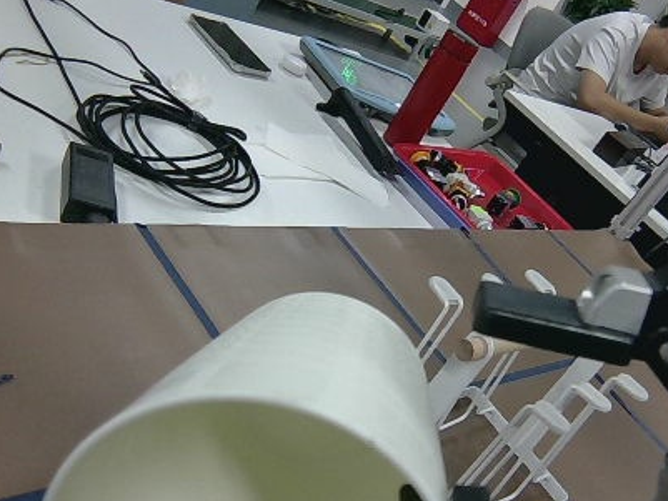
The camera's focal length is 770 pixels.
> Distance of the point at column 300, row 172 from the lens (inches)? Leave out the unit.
43.3
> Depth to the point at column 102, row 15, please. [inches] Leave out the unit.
46.7
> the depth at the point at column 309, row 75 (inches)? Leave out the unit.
56.2
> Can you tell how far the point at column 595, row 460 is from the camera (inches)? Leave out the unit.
29.5
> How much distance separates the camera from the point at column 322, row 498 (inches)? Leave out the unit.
7.8
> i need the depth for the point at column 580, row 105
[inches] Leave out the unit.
102.4
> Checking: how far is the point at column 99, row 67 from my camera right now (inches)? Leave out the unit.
41.3
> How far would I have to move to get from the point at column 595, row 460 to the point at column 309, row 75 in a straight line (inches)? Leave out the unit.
36.0
